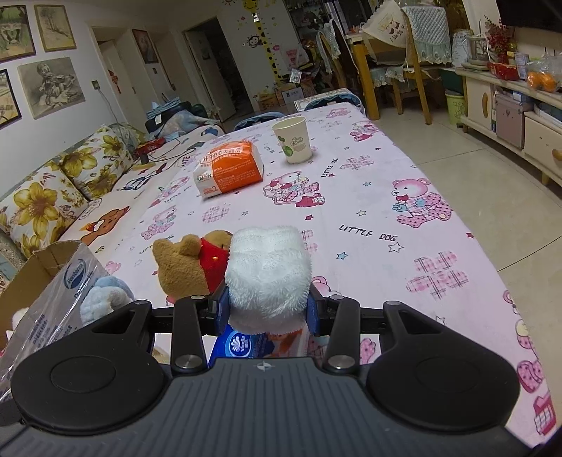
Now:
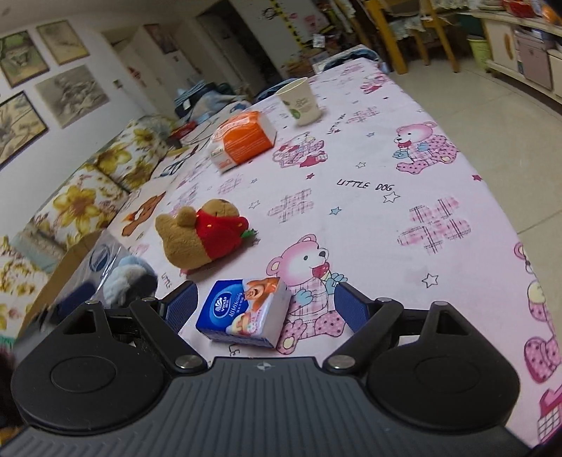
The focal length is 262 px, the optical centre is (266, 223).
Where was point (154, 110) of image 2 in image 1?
[124, 119]
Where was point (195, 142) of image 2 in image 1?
[162, 159]
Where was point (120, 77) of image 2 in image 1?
[99, 78]
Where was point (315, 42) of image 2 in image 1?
[292, 77]
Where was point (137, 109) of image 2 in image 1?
[109, 114]
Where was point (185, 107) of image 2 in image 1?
[156, 122]
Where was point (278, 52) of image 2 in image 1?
[254, 81]
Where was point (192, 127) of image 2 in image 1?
[160, 143]
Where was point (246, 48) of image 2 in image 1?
[224, 72]
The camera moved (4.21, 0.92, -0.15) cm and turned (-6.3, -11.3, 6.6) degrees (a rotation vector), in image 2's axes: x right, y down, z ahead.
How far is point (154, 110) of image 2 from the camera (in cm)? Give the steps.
Same point in image 1: (124, 119)
Lens distortion: too large to triangulate
Depth by eye ≈ 188.9 cm
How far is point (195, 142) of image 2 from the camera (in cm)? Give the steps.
Same point in image 1: (162, 159)
Lens distortion: too large to triangulate
Depth by eye ≈ 134.4 cm
